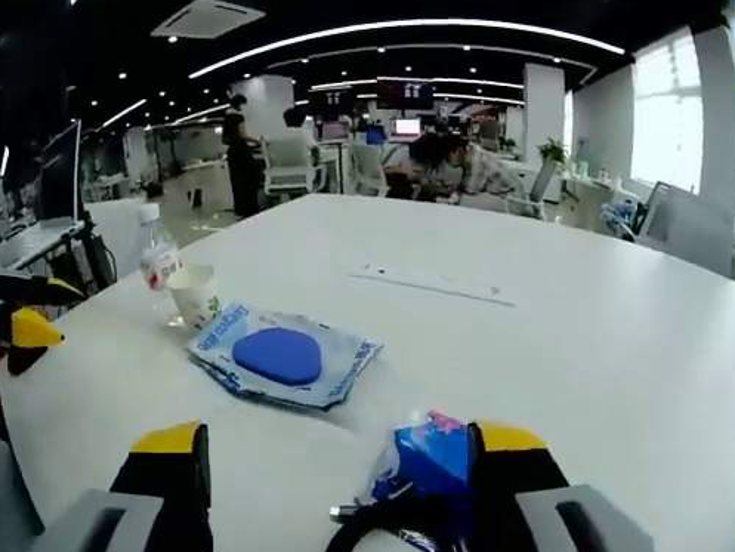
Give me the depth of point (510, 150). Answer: 4921 mm
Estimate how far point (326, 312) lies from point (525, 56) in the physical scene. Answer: 5876 mm
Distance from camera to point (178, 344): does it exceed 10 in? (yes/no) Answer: Yes
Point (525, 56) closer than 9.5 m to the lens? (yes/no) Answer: Yes
